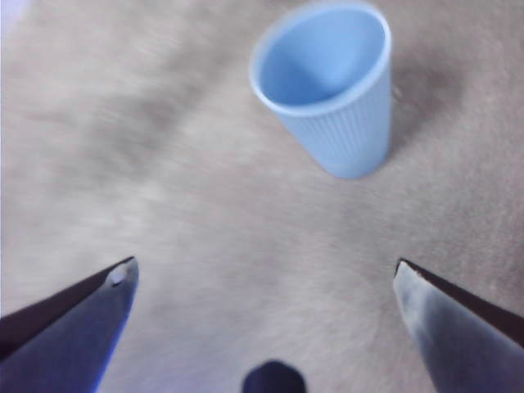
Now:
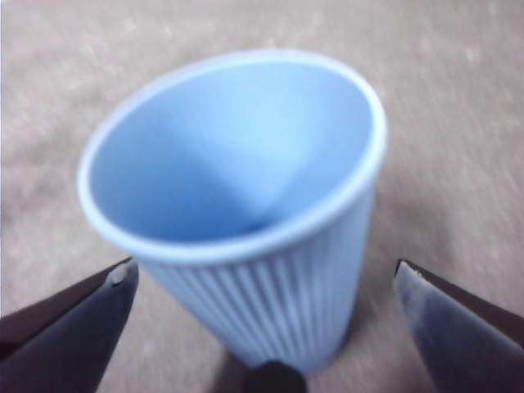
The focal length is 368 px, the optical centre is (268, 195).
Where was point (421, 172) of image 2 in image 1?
[451, 45]
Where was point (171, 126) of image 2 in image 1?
[281, 51]
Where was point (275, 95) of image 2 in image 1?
[335, 23]
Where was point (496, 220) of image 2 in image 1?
[497, 76]
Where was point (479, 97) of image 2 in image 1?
out of view
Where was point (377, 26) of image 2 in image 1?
out of view
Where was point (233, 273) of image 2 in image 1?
[320, 119]
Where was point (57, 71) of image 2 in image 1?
out of view
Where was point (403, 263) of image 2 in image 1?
on the gripper
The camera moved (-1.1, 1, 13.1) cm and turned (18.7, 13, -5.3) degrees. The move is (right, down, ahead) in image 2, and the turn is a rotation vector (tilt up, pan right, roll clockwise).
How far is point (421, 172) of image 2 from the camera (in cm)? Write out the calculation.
In image 1: (451, 45)
Lens distortion: small
Corrected for the turn = (451, 45) rotated by (-18.7, -13, 5.3) degrees = (353, 190)
Shift in x = 353 - 421 = -68 px
Pixels from centre = 353 - 268 = 85 px
Depth = (focal length * move right - pixels from centre * move ahead) / shift = (368 * (-1.1) - 85 * 13.1) / (-68) = (-404.8 - 1113.5) / (-68) = -1518.3 / (-68) = 22.3 cm
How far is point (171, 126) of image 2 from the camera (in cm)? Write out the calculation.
In image 1: (281, 51)
Lens distortion: small
Corrected for the turn = (281, 51) rotated by (-18.7, -13, 5.3) degrees = (205, 175)
Shift in y = 175 - 126 = 49 px
Pixels from centre = 175 - 195 = -20 px
Depth = (focal length * move down - pixels from centre * move ahead) / shift = (368 * 1 - (-20) * 13.1) / 49 = (368 - (-262)) / 49 = 630 / 49 = 12.9 cm
